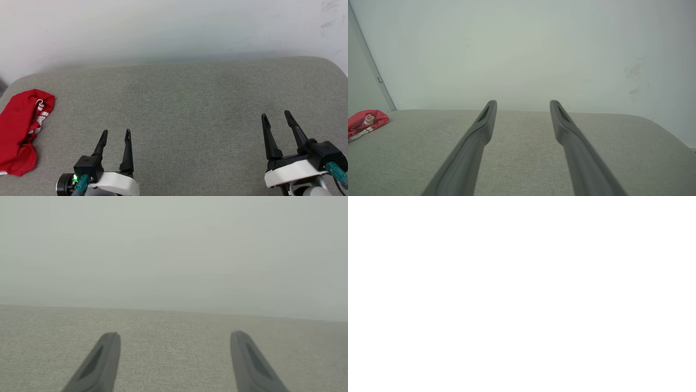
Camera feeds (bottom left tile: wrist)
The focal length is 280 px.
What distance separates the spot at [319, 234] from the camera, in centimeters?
About 62.2 cm.
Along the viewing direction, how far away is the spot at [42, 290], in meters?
About 0.648 m.
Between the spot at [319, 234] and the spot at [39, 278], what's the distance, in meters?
About 0.637 m.
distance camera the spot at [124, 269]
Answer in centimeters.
About 63.5 cm.
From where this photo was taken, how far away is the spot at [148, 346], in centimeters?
About 37.0 cm.
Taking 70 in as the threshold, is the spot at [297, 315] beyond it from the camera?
No.
